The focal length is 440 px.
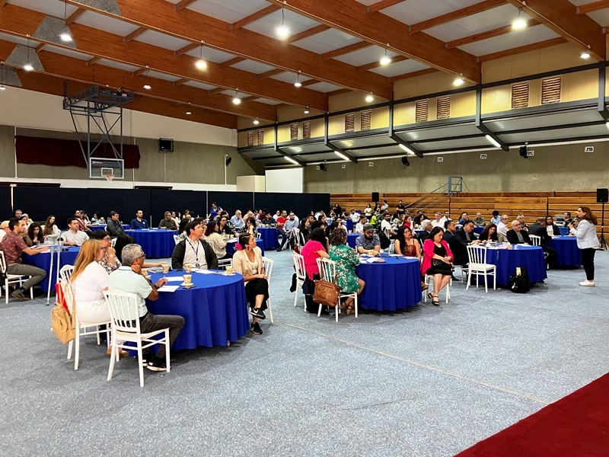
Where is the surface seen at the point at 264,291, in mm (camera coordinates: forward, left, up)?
(4867, 439, -690)

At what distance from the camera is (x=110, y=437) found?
2609 millimetres

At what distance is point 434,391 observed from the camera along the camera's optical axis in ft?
10.7

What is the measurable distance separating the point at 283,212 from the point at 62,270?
11548 mm

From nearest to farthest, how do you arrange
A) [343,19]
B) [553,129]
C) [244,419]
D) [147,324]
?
[244,419], [147,324], [343,19], [553,129]

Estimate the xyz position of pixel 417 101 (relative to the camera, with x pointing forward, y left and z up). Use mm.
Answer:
(15344, -3918, 4392)

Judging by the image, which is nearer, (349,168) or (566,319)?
(566,319)

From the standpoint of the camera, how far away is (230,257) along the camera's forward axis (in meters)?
8.56

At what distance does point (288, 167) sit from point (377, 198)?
6.09 metres

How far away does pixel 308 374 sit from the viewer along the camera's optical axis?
141 inches

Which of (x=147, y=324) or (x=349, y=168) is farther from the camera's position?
(x=349, y=168)

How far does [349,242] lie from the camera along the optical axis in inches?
449

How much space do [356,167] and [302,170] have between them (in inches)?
115

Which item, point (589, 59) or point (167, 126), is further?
point (167, 126)

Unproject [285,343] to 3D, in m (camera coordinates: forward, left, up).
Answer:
(4.34, 0.19, -1.13)

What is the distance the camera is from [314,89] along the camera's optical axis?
17.5m

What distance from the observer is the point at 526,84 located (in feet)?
42.0

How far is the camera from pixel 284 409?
9.74 ft

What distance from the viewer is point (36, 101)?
1634cm

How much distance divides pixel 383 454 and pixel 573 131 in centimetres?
1393

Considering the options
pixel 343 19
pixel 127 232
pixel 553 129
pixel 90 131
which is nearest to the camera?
pixel 343 19

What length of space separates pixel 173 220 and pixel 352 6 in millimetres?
6987

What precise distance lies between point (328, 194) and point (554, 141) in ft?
31.2
